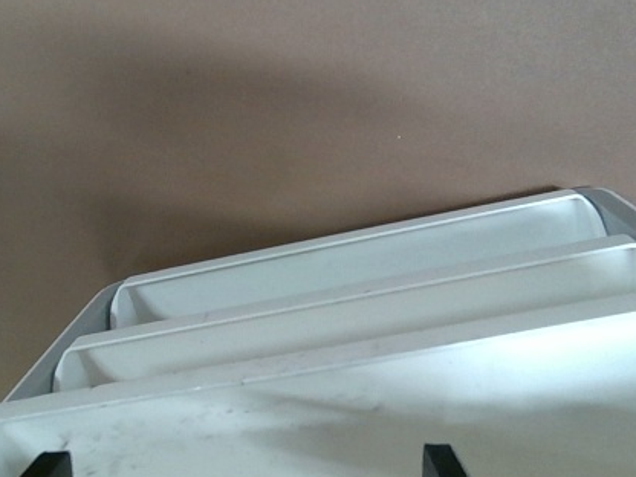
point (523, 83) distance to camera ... 0.300 meters
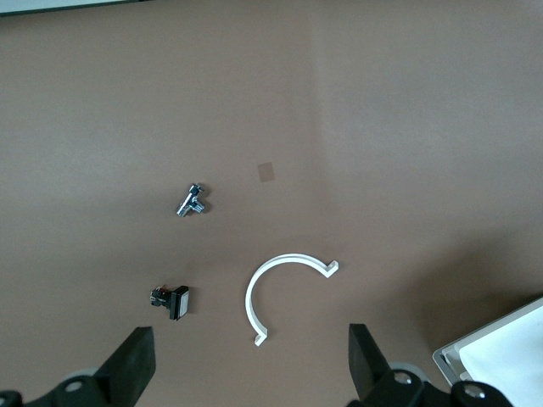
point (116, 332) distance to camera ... 0.593 meters
